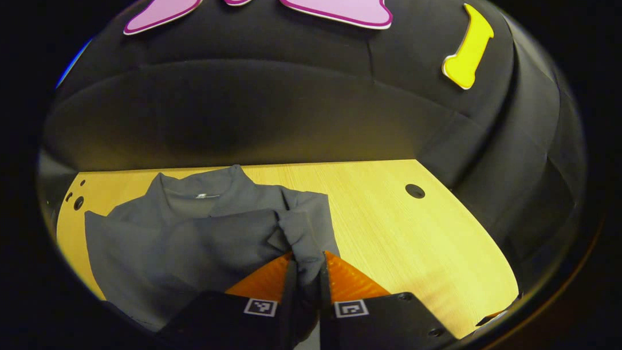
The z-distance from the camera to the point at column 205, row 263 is 0.17 metres.
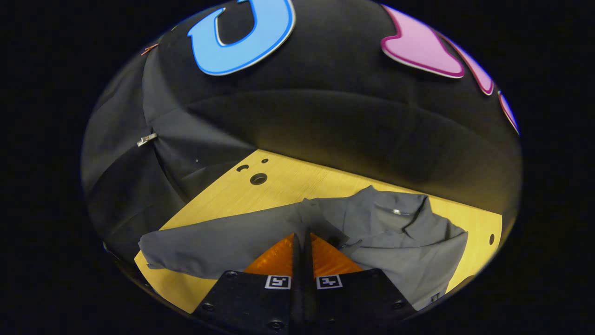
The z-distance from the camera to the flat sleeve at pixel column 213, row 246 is 0.25 metres.
